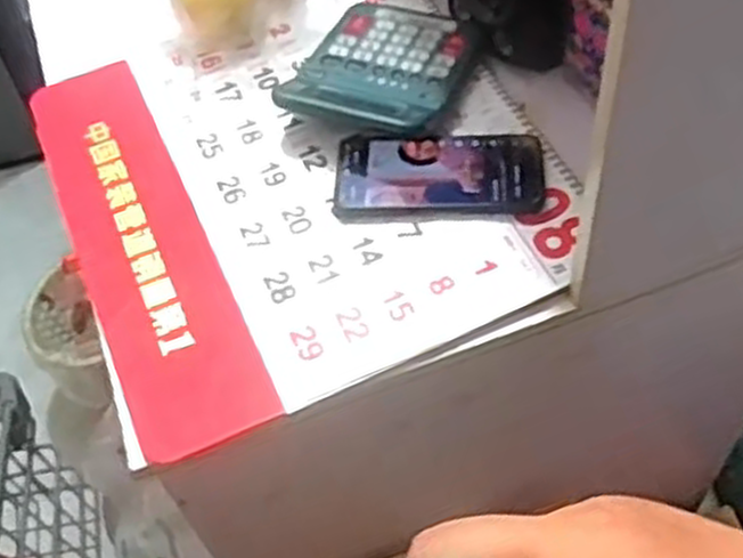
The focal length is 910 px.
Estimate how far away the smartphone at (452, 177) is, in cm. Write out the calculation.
Opposite edges: (335, 177), (546, 177)
Actual size across the line of sight ≈ 17.3 cm
Size in pixels = 546 − 335 = 211 px
Distance = focal length × actual size / size in pixels = 910 × 17.3 / 211 = 74.6 cm
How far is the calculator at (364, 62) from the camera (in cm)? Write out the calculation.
Opposite edges: (274, 88), (446, 127)
Actual size across the line of sight ≈ 15.5 cm
Size in pixels = √((446 − 274)² + (127 − 88)²) = 176 px
Distance = focal length × actual size / size in pixels = 910 × 15.5 / 176 = 80.1 cm
